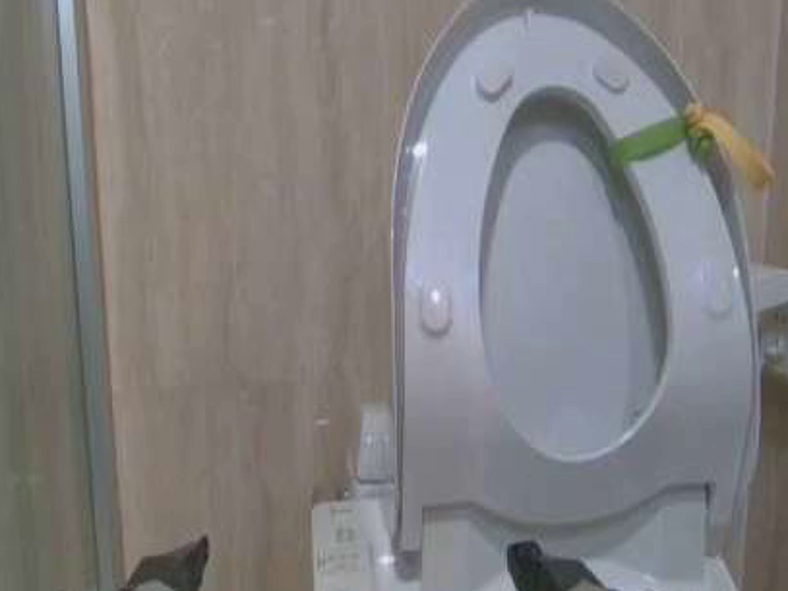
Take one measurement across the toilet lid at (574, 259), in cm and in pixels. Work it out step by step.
Actual span ≈ 36.1 cm
Opposite edges: (393, 265), (746, 255)
Apparent span = √((746 - 393)² + (265 - 255)²) = 353 px
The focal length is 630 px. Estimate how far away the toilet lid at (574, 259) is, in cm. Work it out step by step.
Depth = focal length × actual span / apparent span = 630 × 36.1 / 353 = 64.4 cm
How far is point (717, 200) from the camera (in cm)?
64.8
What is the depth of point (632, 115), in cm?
65.3
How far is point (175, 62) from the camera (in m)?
0.900
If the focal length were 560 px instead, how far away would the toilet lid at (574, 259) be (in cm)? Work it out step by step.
Depth = focal length × actual span / apparent span = 560 × 36.1 / 353 = 57.3 cm
